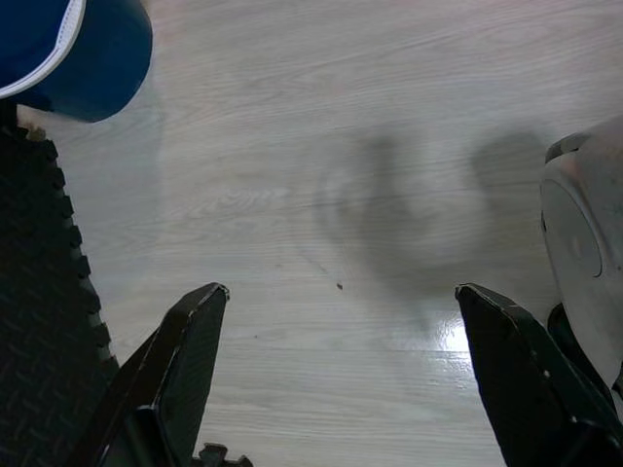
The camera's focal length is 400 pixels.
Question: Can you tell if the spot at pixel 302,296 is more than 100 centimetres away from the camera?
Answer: no

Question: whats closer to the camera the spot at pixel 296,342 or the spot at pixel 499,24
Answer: Looks like the spot at pixel 499,24.

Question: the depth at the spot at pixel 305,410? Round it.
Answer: About 54 centimetres from the camera.

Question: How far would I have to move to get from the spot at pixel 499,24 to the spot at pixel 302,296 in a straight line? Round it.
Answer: My estimate is 40 centimetres.

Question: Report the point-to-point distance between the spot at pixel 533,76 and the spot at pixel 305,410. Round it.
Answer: Close to 50 centimetres.

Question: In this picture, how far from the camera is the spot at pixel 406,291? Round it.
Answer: Around 49 centimetres.

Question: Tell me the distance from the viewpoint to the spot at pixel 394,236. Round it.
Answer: Approximately 49 centimetres.

